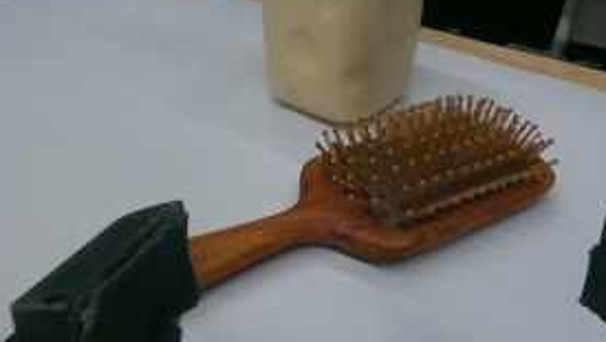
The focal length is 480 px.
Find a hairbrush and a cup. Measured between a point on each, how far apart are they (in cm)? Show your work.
Hairbrush: pixel (393, 195), depth ≈ 21.7 cm
Cup: pixel (344, 18), depth ≈ 26.6 cm
Difference across the image ≈ 10.1 cm
Depth difference = 26.6 − 21.7 = 4.9 cm
Distance = √(difference across the image² + depth difference²) = √(10.1² + 4.9²) = 11.2 cm
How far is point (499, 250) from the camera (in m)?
0.230
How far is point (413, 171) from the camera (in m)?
0.227
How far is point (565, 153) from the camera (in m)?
0.302
